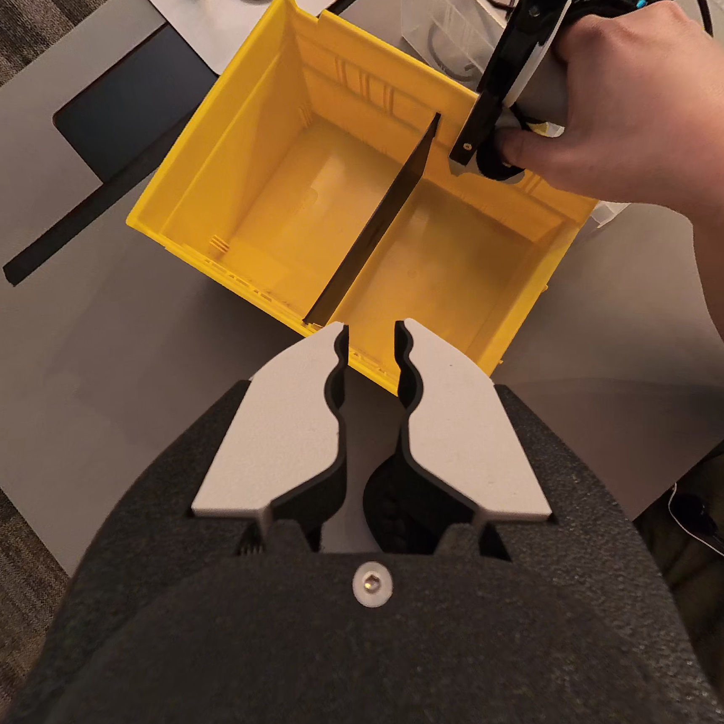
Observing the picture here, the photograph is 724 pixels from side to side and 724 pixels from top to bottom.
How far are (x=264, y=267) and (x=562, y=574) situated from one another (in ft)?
1.114

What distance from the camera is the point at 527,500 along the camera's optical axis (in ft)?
0.214

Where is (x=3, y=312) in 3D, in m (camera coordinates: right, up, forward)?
(-0.363, 0.052, 0.360)

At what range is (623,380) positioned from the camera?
1.046ft

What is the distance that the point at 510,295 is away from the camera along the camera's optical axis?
0.957ft

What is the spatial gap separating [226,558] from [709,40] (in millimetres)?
285

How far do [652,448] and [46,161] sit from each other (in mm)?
677

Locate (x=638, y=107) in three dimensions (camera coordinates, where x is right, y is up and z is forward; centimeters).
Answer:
(13.5, 12.5, 15.3)

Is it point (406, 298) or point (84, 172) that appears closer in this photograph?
point (406, 298)

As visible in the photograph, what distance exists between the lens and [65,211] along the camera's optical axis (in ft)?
1.174

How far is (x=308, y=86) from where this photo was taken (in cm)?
30.7

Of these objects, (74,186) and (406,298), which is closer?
(406,298)

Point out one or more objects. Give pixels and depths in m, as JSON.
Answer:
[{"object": "yellow bin", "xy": [218, 153], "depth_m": 0.269}, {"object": "dark flat panel", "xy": [134, 105], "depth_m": 0.355}, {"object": "black divider", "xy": [379, 223], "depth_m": 0.288}]

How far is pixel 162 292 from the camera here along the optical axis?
1.148ft

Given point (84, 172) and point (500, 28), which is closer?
point (500, 28)

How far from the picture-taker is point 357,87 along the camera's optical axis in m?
0.277

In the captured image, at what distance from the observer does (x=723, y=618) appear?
0.979ft

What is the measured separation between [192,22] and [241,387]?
1.537ft
